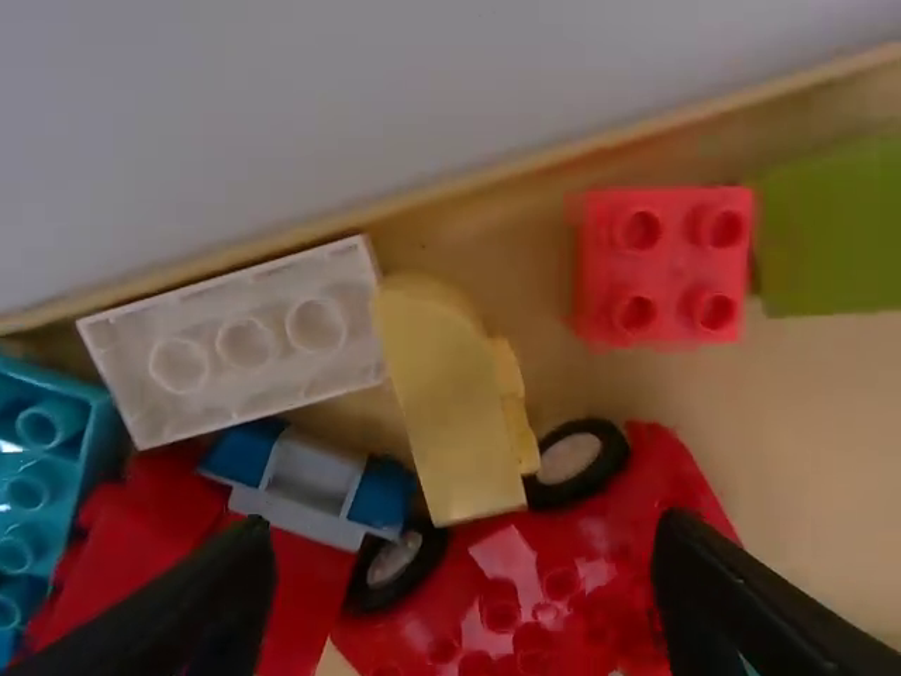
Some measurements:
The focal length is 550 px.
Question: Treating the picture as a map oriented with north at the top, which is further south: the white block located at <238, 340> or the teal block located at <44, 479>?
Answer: the teal block

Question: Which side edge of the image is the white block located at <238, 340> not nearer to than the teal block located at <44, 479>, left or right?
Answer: left

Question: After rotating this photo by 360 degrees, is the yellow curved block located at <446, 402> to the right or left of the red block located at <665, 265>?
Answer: left

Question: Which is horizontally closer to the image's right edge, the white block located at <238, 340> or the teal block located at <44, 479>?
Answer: the white block

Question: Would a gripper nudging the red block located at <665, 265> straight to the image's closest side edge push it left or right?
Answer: right

